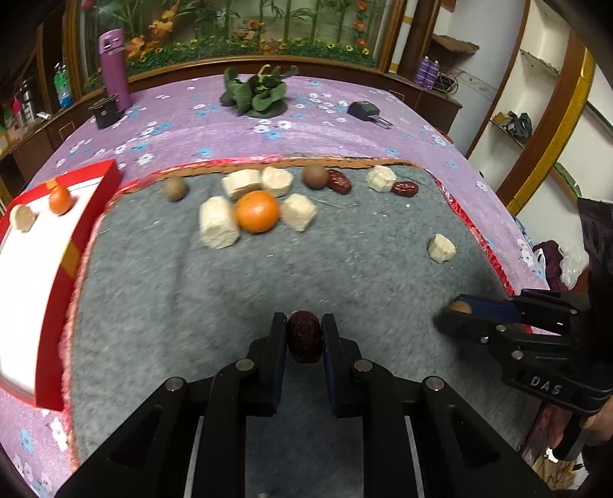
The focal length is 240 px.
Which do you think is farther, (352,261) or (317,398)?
(352,261)

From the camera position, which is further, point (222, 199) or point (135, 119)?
point (135, 119)

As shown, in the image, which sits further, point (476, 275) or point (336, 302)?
point (476, 275)

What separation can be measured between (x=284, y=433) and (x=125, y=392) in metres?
0.100

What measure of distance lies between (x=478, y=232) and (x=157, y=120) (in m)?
0.516

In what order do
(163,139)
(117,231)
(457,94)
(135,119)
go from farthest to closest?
(457,94) → (135,119) → (163,139) → (117,231)

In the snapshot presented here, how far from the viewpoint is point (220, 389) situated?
6.4cm

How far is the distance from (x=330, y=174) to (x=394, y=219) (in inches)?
2.93

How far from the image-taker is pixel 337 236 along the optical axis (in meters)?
0.190

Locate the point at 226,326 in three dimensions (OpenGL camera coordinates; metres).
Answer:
(-0.048, -0.041, -0.135)

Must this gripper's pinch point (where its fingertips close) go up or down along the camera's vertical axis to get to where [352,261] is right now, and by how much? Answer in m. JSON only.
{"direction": "up", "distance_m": 0.033}

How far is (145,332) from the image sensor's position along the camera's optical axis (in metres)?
0.121

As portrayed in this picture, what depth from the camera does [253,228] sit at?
167 millimetres

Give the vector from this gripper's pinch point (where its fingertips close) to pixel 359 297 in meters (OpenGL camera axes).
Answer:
(0.039, 0.008, -0.031)

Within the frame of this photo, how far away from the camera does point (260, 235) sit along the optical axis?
179 millimetres

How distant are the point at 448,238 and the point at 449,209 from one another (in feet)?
0.166

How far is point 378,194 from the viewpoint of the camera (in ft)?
0.755

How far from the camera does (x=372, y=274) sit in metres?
0.173

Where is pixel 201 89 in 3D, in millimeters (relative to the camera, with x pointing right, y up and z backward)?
(-236, 388, -400)

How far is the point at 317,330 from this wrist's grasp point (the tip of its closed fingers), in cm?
2.0

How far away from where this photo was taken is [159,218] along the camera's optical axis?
0.565 feet

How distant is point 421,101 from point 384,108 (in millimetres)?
1021

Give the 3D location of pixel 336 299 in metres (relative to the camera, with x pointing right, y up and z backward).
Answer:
(0.022, -0.028, -0.158)

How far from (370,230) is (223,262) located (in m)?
0.124

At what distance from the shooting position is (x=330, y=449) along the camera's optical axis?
10.1cm

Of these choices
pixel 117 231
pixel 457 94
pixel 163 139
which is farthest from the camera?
pixel 457 94

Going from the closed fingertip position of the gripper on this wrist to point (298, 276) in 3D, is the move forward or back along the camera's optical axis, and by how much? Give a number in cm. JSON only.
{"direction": "forward", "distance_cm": 3.4}
